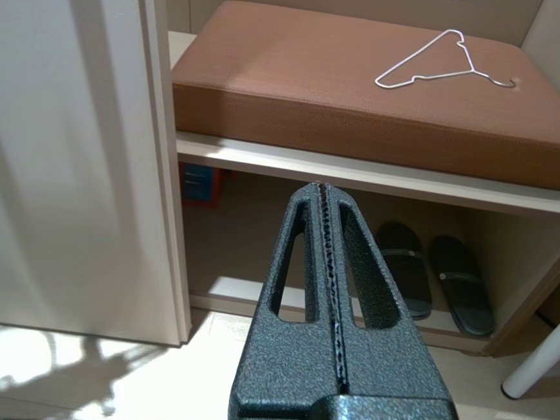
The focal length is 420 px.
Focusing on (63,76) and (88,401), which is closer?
(63,76)

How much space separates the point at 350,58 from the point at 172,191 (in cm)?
40.9

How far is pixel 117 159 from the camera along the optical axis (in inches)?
21.79

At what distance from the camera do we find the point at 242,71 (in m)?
0.670

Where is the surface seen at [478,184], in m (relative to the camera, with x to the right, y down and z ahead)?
(0.314, -0.039, 0.659)

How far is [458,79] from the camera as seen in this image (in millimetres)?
733

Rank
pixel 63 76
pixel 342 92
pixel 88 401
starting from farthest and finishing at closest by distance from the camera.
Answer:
pixel 88 401
pixel 342 92
pixel 63 76

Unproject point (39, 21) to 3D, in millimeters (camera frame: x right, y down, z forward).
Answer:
(-258, -201, 445)

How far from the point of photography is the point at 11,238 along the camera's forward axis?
2.202ft

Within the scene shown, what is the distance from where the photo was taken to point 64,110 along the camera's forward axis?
0.512 metres

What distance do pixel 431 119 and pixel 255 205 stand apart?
0.568 meters

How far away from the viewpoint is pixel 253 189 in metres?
1.140

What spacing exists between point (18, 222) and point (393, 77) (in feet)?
2.148

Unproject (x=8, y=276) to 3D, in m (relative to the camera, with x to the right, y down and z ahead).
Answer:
(-0.491, 0.120, 0.736)

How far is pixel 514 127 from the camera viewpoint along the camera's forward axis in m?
0.632

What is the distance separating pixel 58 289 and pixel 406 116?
26.43 inches

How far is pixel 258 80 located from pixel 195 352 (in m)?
0.550

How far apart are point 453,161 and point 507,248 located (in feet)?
1.021

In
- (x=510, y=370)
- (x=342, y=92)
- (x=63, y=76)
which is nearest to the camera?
(x=63, y=76)

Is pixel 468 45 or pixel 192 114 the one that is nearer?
pixel 192 114

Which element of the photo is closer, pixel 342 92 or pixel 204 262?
pixel 342 92

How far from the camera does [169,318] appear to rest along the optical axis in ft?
2.570

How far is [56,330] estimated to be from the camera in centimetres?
84.2
